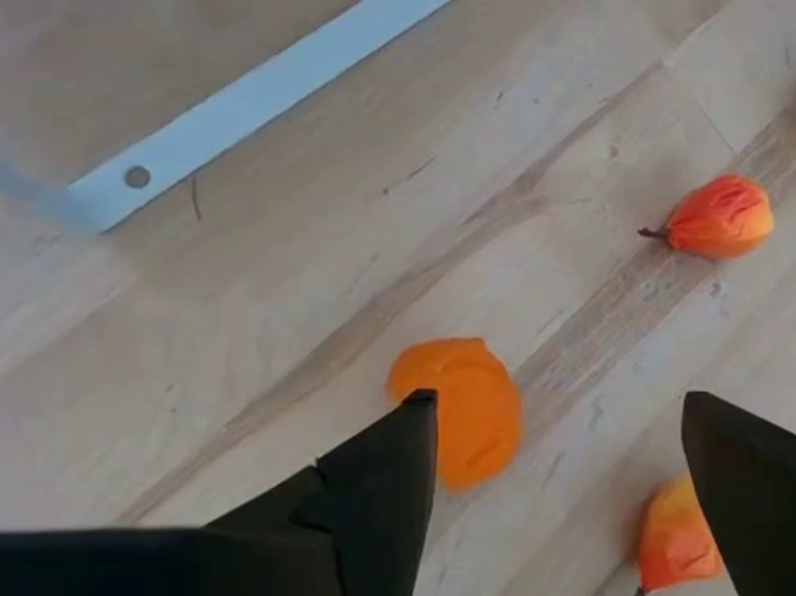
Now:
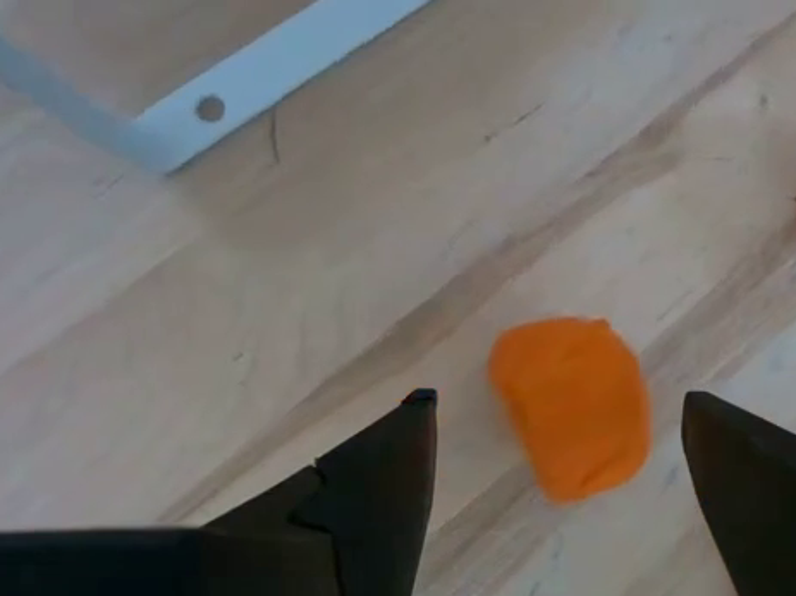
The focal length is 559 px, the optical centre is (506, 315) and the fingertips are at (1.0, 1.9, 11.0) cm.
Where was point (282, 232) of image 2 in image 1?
[206, 278]
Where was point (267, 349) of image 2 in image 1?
[196, 379]
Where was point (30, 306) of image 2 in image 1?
out of view
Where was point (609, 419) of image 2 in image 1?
[484, 416]
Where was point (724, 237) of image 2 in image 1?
[589, 265]
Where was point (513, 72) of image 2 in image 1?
[405, 135]
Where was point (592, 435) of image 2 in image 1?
[470, 429]
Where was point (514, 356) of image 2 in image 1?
[411, 371]
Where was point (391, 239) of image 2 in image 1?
[303, 279]
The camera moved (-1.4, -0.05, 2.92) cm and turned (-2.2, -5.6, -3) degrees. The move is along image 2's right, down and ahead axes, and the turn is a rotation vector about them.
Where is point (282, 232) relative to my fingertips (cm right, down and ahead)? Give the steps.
In image 1: (206, 278)
Lens distortion: small
Corrected for the turn = (206, 278) rotated by (2.2, 5.6, 3) degrees = (275, 245)
Shift in y = 245 - 232 = 13 px
Pixels from centre = 245 - 315 = -70 px
Depth = (focal length * move down - pixels from centre * move ahead) / shift = (559 * (-0.05) - (-70) * 2.92) / 13 = (-27.95 - (-204.4)) / 13 = 176.45 / 13 = 13.6 cm
Right of the camera = (x - centre x) * depth / focal length = (282 - 506) * 13.6 / 559 = -5.4 cm
Down from the camera = (y - centre y) * depth / focal length = (232 - 315) * 13.6 / 559 = -2.0 cm
Offset = (right, down, depth) - fingertips = (-5.4, -2.0, 13.6) - (1.0, 1.9, 11.0) = (-6.4, -3.9, 2.6) cm
Is that point where the fingertips would close? no
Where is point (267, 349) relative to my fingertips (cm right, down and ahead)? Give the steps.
In image 1: (196, 379)
Lens distortion: small
Corrected for the turn = (196, 379) rotated by (2.2, 5.6, 3) degrees = (263, 341)
Shift in y = 341 - 349 = -8 px, too small to triangulate
Depth by eye: about 13.4 cm
Right of the camera = (x - centre x) * depth / focal length = (267 - 506) * 13.4 / 559 = -5.7 cm
Down from the camera = (y - centre y) * depth / focal length = (349 - 315) * 13.4 / 559 = 0.8 cm
Offset = (right, down, depth) - fingertips = (-5.7, 0.8, 13.4) - (1.0, 1.9, 11.0) = (-6.7, -1.1, 2.4) cm
Is that point where the fingertips would close? no
